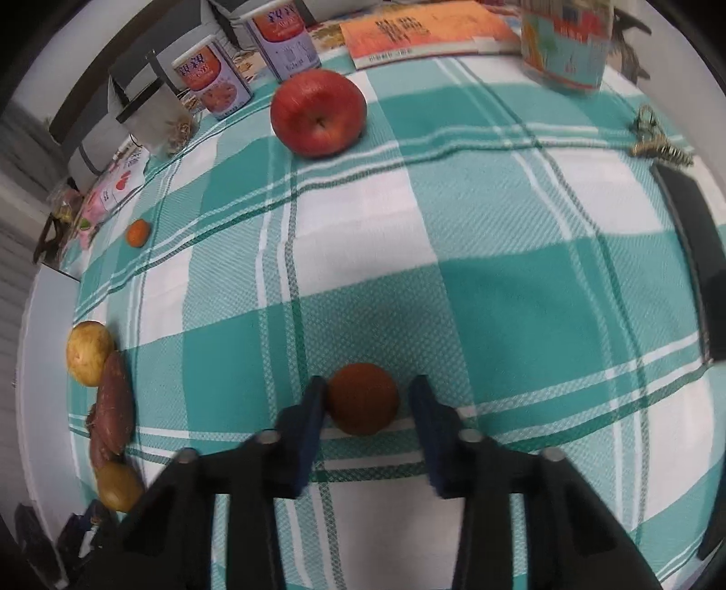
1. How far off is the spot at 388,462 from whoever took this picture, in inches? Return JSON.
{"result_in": 4.6}
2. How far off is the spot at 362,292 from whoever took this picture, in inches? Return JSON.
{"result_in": 5.7}
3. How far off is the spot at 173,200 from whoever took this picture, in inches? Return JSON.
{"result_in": 9.3}
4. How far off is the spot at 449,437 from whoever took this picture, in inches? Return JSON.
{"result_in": 3.2}
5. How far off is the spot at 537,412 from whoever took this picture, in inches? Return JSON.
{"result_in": 4.1}
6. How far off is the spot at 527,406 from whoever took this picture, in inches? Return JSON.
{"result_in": 4.2}
